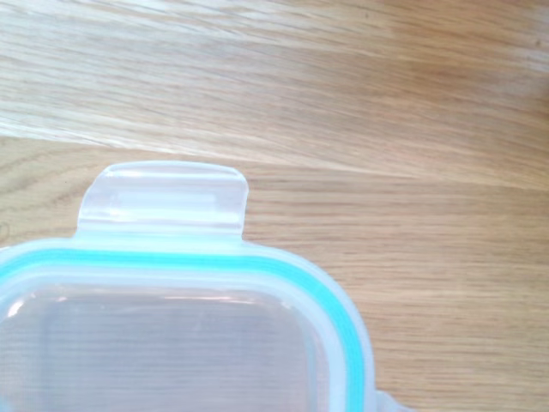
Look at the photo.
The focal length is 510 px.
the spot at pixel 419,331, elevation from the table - 0.0 centimeters
